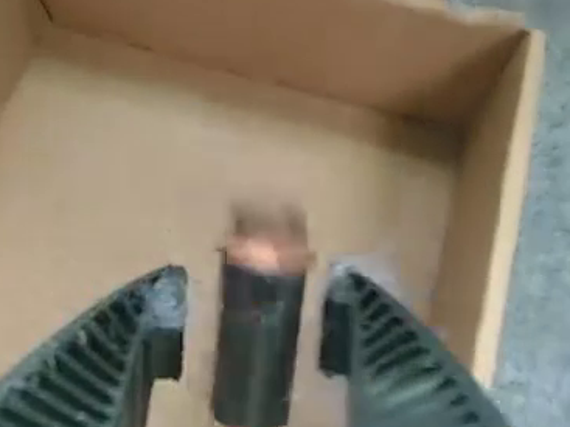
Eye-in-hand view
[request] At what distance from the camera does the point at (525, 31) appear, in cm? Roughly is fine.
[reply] Approximately 18 centimeters.
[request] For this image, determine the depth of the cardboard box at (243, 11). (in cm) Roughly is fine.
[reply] Approximately 20 centimeters.
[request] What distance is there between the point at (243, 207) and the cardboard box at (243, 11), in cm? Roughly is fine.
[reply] Approximately 6 centimeters.
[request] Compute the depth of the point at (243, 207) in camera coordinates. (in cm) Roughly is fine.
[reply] Approximately 20 centimeters.
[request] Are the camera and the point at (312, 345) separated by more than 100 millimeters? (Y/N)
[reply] Y.
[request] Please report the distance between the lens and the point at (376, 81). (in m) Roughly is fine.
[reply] Approximately 0.21 meters.
